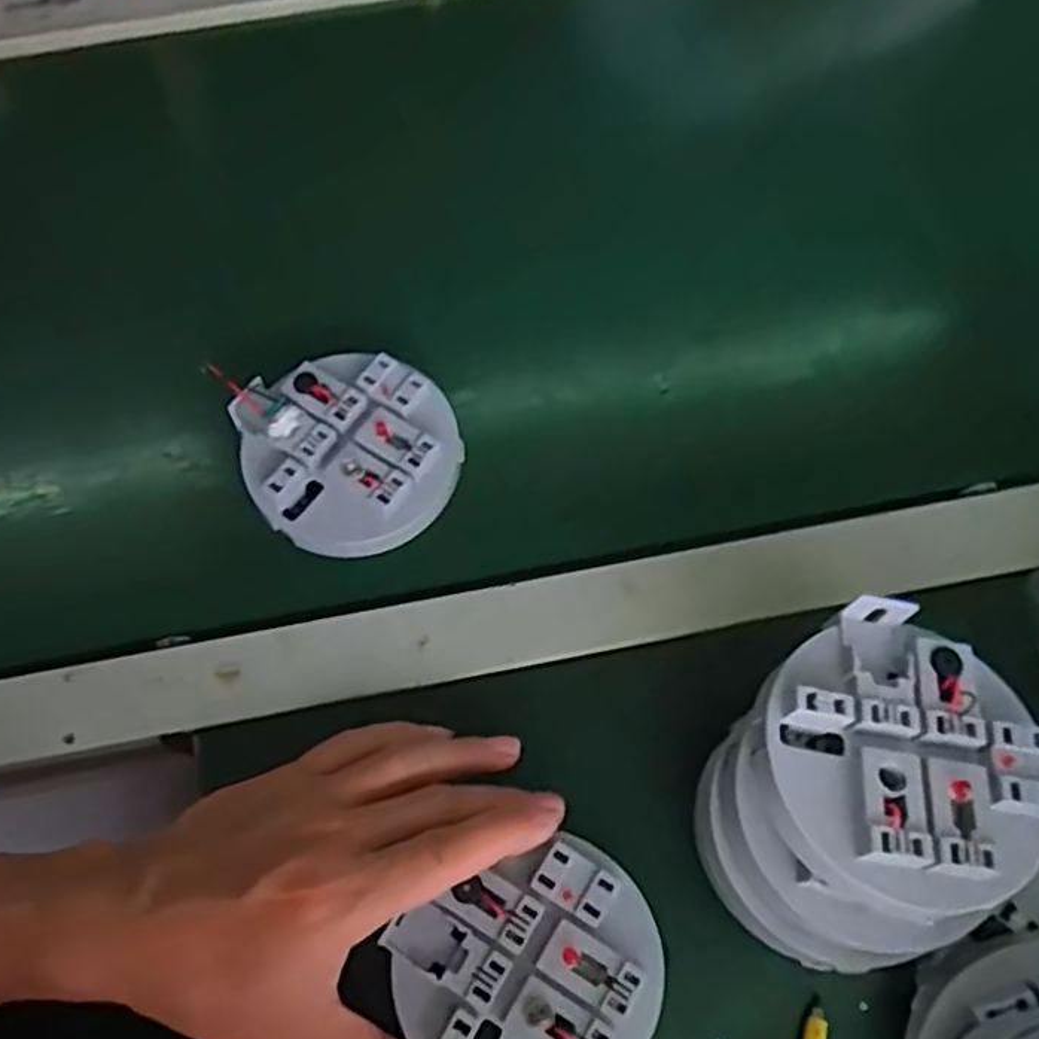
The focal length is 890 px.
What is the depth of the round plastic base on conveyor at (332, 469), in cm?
42.1
